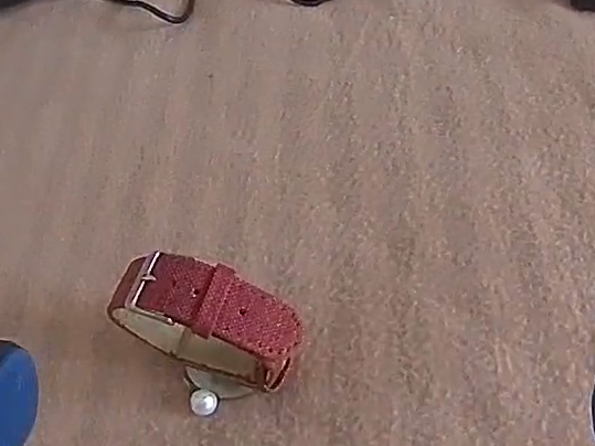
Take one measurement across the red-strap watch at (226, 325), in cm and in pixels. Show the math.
Actual size ≈ 5.6 cm
Opposite edges: (123, 274), (293, 359)
Apparent size = √((293 - 123)² + (359 - 274)²) = 190 px
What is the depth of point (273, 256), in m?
0.248
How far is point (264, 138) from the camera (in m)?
0.288
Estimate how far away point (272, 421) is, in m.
0.207
